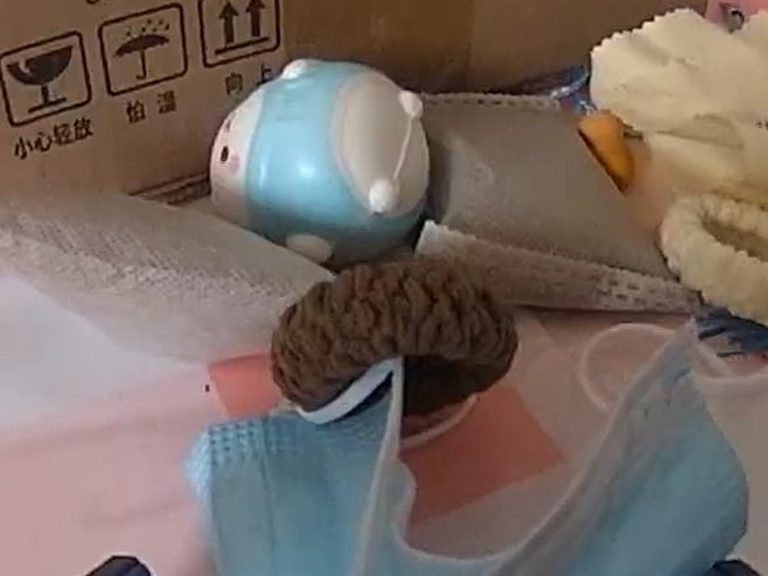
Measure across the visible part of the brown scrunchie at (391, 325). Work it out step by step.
Physical size ≈ 4.1 cm
Opposite edges: (273, 336), (516, 336)
Size in pixels = 516 − 273 = 243 px
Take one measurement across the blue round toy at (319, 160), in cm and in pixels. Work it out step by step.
Physical size ≈ 4.7 cm
Opposite edges: (211, 160), (429, 160)
Size in pixels = 429 − 211 = 218 px
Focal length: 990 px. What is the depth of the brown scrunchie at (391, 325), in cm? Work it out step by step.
Distance = focal length × physical size / size in pixels = 990 × 4.1 / 243 = 16.7 cm
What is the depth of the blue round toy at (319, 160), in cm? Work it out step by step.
Distance = focal length × physical size / size in pixels = 990 × 4.7 / 218 = 21.3 cm
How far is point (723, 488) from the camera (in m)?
0.134
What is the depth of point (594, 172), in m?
0.243
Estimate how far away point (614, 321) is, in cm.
21.6
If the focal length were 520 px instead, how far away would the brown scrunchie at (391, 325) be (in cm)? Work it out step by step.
Distance = focal length × physical size / size in pixels = 520 × 4.1 / 243 = 8.8 cm
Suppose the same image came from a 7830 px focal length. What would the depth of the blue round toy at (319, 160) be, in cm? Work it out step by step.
Distance = focal length × physical size / size in pixels = 7830 × 4.7 / 218 = 168.8 cm
